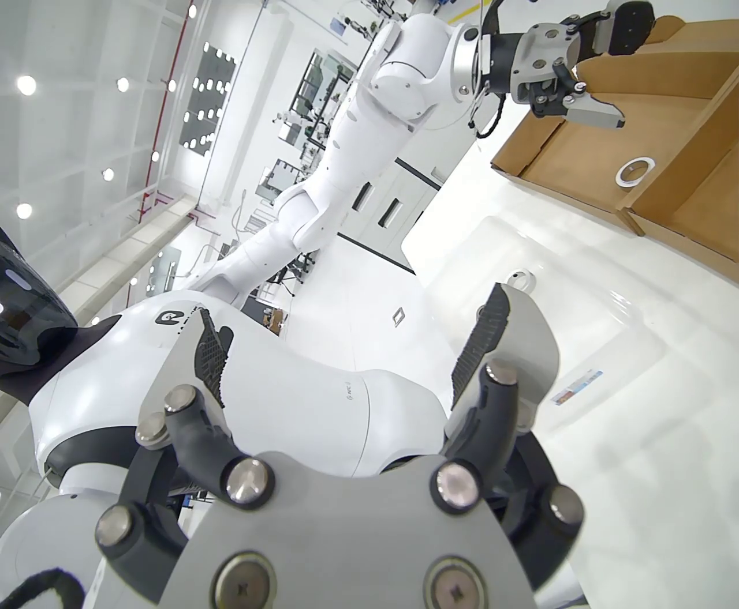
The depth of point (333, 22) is 391 cm.
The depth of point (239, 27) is 391 cm.
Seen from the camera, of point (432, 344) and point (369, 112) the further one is point (432, 344).
